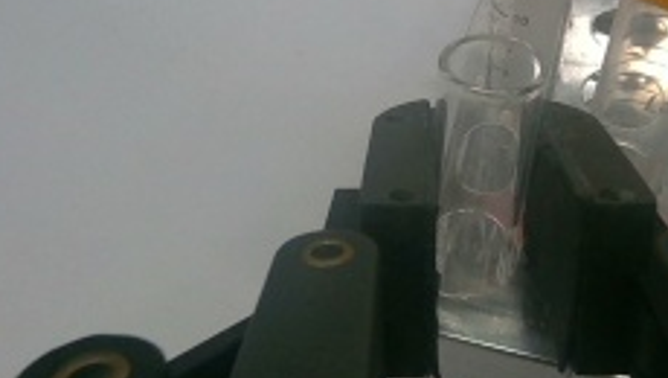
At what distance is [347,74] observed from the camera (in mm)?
253

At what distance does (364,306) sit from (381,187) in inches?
0.78

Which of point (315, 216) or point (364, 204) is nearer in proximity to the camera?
point (364, 204)

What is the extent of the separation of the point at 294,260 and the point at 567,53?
87 millimetres

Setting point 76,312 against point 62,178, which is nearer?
point 76,312

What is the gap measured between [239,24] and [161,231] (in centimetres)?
11.0

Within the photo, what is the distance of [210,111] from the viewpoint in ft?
0.817

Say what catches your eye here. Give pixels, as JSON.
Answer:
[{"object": "clear open glass tube", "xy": [486, 164]}]

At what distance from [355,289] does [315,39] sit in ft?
0.709

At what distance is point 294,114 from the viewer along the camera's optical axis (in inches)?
9.54

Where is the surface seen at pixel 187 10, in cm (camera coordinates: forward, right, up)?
(29.5, -6.5, 8.1)

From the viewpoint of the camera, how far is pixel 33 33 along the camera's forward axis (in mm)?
295

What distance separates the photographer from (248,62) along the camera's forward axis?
0.872 ft

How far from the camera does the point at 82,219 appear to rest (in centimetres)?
22.4

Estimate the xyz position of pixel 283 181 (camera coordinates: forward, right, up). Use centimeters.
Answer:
(22.2, -1.6, 0.3)

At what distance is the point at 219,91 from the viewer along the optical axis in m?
0.256

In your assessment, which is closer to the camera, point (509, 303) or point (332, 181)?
point (509, 303)

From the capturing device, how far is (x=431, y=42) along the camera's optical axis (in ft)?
0.853
